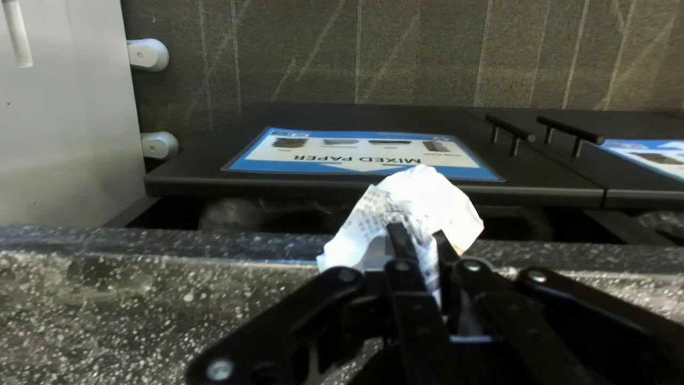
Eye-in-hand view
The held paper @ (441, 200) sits 16.8 cm from the camera.
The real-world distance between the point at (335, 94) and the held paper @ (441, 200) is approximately 90.1 cm.
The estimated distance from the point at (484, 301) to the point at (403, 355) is 3.3 cm.
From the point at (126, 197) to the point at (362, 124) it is 68.6 cm.
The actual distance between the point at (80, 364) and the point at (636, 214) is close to 47.4 cm.
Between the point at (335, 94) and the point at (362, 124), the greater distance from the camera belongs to the point at (335, 94).
